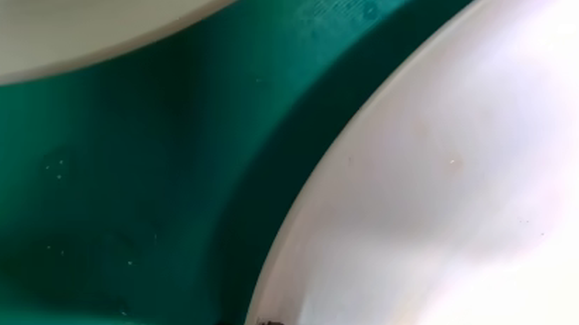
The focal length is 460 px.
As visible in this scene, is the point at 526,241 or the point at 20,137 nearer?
the point at 20,137

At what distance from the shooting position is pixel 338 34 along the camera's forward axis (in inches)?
3.46

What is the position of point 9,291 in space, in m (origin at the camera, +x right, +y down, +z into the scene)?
(-0.059, 0.027, 0.089)

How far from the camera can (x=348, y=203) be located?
9.4cm

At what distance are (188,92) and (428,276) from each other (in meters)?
0.064

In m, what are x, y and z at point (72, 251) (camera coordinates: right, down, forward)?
(-0.045, 0.018, 0.089)

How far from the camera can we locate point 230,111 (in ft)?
0.290

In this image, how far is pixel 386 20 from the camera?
0.088 metres

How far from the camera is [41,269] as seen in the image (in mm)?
89

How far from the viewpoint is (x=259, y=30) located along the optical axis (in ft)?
0.281

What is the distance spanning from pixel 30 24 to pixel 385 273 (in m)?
0.083

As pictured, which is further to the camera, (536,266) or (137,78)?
(536,266)

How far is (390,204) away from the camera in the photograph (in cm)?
9.6

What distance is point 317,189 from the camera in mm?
92

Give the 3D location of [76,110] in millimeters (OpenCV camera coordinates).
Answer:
(-40, -10, 83)

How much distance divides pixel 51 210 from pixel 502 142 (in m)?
0.092

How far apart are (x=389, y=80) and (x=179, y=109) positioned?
40mm

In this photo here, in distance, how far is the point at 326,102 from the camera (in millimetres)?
90

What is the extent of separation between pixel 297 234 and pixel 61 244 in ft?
0.159
